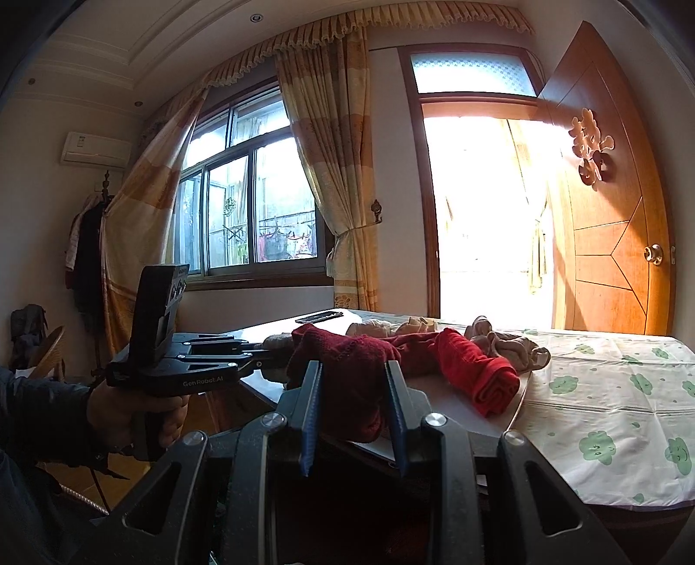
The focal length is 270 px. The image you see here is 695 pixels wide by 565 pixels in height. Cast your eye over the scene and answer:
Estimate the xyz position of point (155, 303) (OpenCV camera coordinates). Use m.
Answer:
(-0.152, 0.003, 0.168)

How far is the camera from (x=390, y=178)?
131.0 cm

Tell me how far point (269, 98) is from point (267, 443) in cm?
232.6

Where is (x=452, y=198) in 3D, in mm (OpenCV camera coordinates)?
(1139, -1126, 2698)

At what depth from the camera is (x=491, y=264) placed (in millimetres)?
2656

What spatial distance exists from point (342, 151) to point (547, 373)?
54.05 inches

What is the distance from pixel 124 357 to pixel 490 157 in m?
3.34

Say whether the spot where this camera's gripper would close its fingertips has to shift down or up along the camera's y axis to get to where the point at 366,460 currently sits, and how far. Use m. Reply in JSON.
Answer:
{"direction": "down", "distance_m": 0.112}

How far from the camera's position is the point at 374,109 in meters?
1.25

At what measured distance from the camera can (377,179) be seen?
1328mm

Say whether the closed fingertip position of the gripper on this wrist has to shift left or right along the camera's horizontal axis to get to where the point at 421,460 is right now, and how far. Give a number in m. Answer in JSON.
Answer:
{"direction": "right", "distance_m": 0.019}

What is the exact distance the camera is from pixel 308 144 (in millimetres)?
1293

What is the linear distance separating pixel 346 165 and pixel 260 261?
2.887 ft

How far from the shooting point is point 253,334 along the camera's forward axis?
2.293 feet

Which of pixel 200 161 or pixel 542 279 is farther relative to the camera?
pixel 542 279

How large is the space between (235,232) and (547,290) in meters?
3.12

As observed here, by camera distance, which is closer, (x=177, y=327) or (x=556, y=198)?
(x=556, y=198)

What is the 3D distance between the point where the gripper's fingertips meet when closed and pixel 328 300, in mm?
1354

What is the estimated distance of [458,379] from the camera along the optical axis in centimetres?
29.6

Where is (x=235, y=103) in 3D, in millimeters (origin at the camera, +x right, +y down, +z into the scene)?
(-942, -1602, 1601)

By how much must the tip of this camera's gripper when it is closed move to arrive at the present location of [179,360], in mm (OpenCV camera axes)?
(-149, 16, 63)

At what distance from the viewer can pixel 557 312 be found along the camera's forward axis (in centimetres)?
123.7

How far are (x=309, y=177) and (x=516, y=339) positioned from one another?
1.33 meters

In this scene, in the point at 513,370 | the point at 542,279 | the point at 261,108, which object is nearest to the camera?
the point at 513,370

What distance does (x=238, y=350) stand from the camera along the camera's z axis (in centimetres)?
24.8

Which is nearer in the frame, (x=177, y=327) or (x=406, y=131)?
(x=406, y=131)

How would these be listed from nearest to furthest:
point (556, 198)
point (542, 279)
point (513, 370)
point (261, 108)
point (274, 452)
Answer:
point (274, 452) → point (513, 370) → point (556, 198) → point (261, 108) → point (542, 279)
